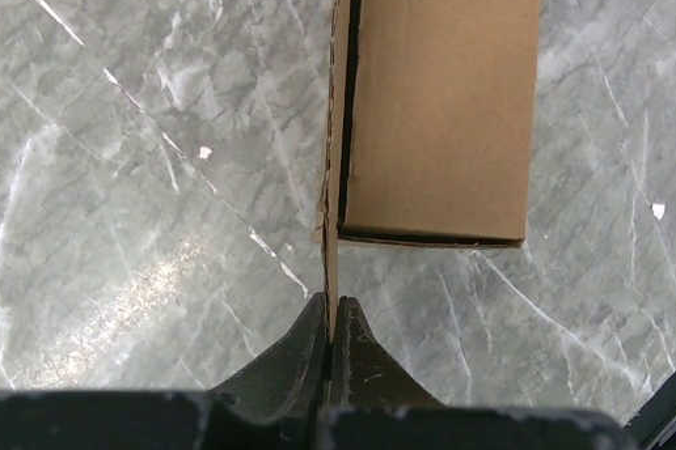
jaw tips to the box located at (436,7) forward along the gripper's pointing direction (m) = 0.079
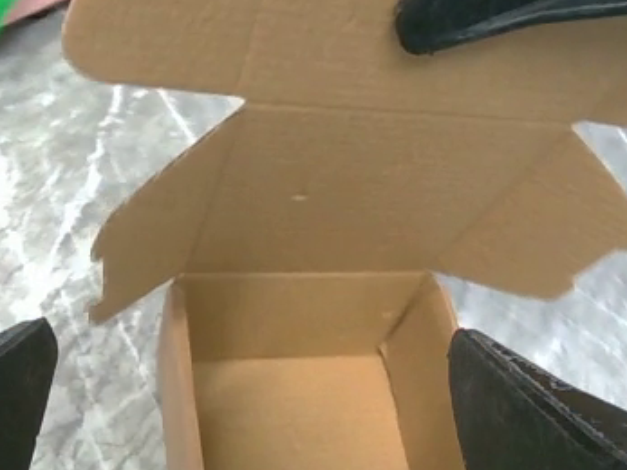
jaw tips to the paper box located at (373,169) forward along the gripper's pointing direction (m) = 0.071
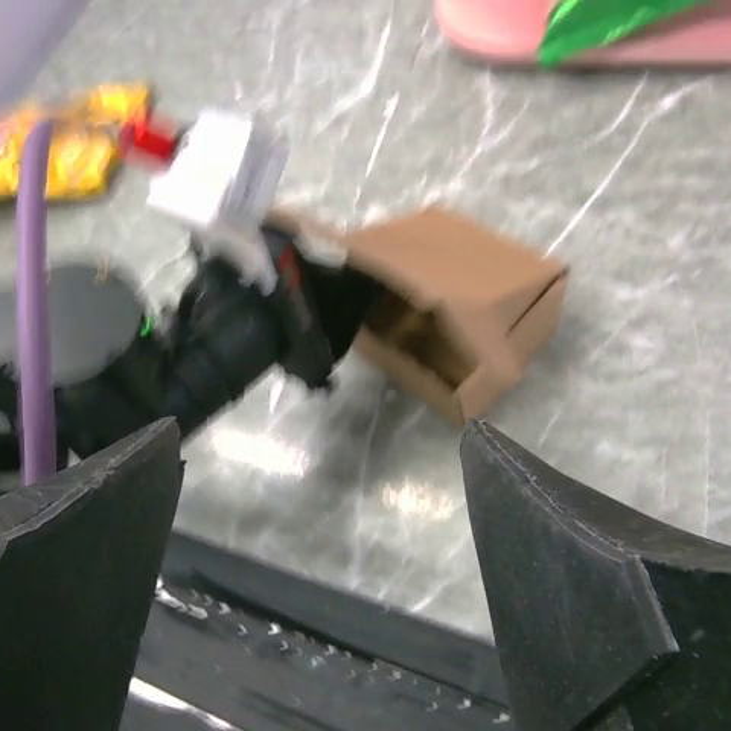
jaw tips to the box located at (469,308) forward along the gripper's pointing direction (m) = 0.119
